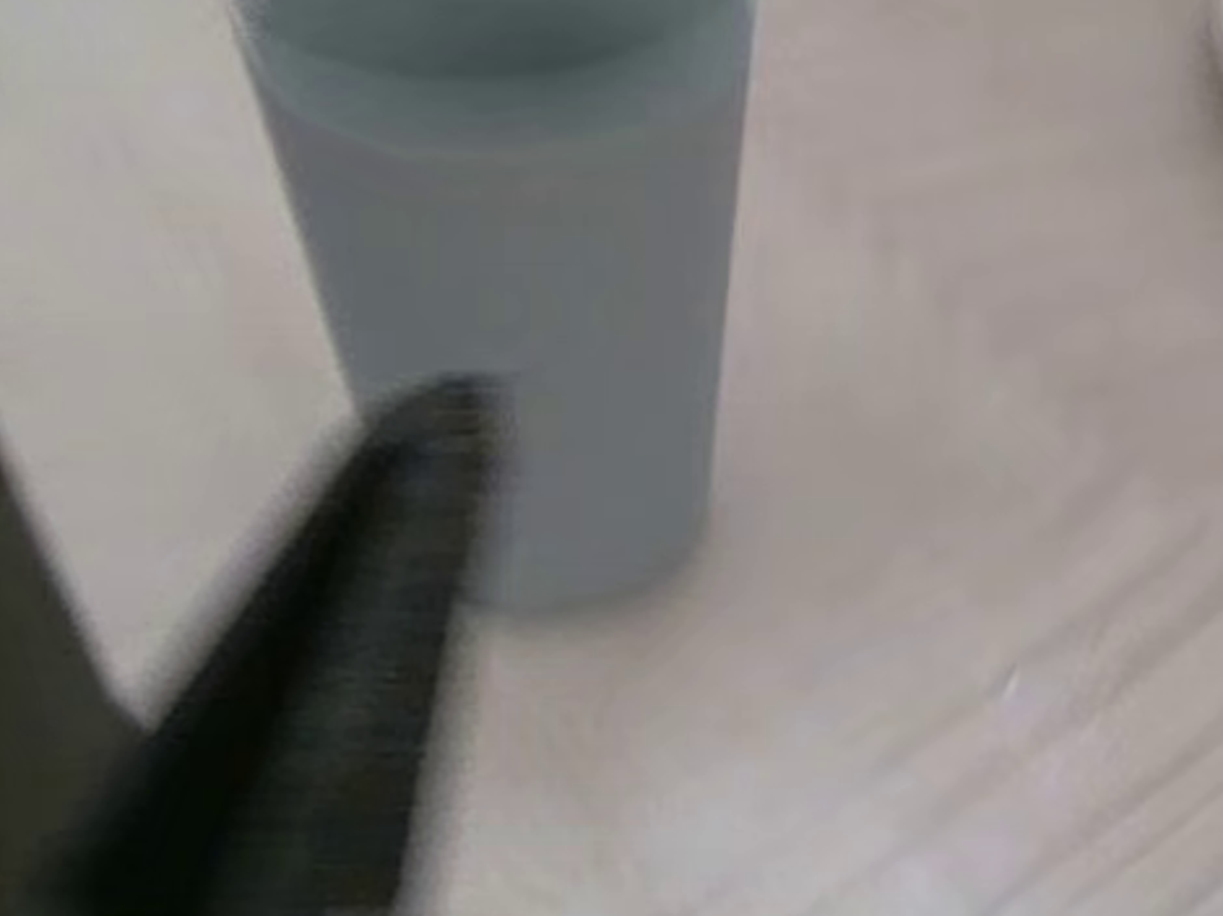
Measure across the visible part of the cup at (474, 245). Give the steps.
Physical size: about 6.9 cm
Edges: (307, 261), (735, 222)
Apparent size = sqrt((735 - 307)^2 + (261 - 222)^2) = 430 px
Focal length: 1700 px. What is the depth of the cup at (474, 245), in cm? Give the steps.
Depth = focal length * physical size / apparent size = 1700 * 6.9 / 430 = 27.3 cm
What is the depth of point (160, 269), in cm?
38.7
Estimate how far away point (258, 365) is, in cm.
36.4
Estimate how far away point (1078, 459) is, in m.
0.350
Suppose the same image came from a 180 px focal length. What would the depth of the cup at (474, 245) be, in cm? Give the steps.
Depth = focal length * physical size / apparent size = 180 * 6.9 / 430 = 2.9 cm
